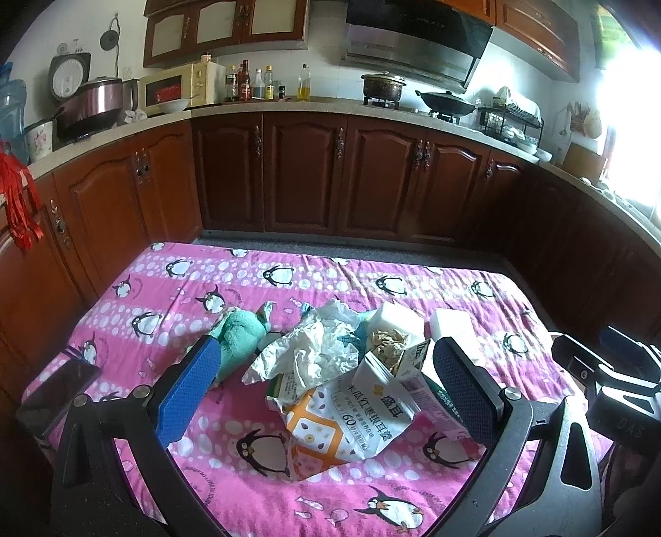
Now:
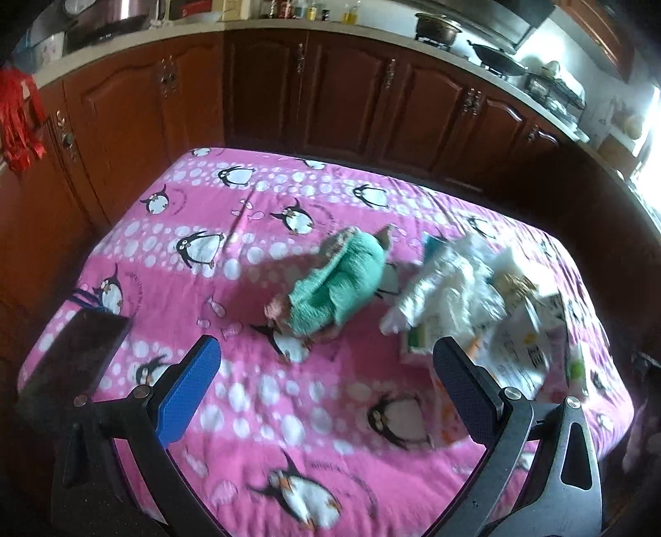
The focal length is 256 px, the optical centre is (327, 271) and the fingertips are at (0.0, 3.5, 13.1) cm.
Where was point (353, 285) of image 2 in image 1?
[227, 349]
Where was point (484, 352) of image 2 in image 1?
[323, 404]
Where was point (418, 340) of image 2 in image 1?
[274, 391]
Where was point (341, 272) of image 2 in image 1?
[223, 341]
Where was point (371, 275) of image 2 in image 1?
[242, 342]
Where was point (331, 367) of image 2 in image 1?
[216, 408]
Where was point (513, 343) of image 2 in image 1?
[363, 394]
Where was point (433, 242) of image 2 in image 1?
[307, 311]
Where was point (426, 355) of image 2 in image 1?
[278, 404]
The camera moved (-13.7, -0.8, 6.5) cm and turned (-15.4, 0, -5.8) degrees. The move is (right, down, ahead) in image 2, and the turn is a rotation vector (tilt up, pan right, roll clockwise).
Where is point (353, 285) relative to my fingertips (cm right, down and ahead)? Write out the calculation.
In image 1: (227, 349)
Lens distortion: too large to triangulate
Estimated depth ≈ 20.8 cm
Right of the camera = (x - centre x) × depth / focal length = (353 - 327) × 20.8 / 256 = 2.1 cm
Down from the camera = (y - centre y) × depth / focal length = (285 - 271) × 20.8 / 256 = 1.1 cm
Offset = (right, down, depth) - fingertips = (2.1, 1.1, 20.8) - (0.0, 3.5, 13.1) = (2.1, -2.4, 7.7) cm
Between the fingers? no
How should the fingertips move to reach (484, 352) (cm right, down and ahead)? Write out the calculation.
In image 1: (323, 404)
Lens distortion: too large to triangulate
Estimated depth ≈ 16.6 cm
Right of the camera ≈ 12.3 cm
Down from the camera ≈ 6.4 cm
Offset = (right, down, depth) - fingertips = (12.3, 6.4, 16.6) - (0.0, 3.5, 13.1) = (12.3, 2.9, 3.5) cm
Between the fingers? no
